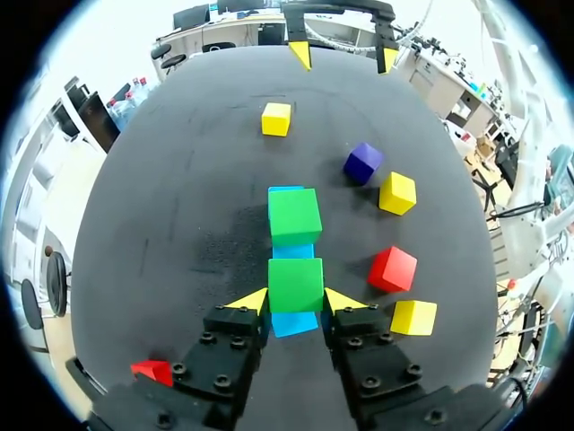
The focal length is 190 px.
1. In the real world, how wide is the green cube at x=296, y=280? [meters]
0.030 m.
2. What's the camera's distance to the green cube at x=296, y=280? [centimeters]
9.9 cm.
